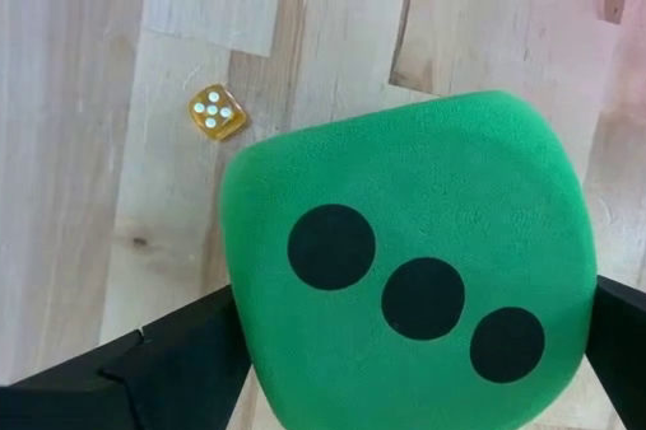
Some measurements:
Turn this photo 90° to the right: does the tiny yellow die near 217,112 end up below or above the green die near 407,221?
above
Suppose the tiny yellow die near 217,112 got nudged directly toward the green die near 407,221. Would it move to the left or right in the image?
right
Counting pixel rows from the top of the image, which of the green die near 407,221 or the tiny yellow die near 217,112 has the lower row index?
the tiny yellow die
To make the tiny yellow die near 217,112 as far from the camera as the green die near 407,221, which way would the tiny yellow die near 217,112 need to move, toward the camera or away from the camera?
toward the camera
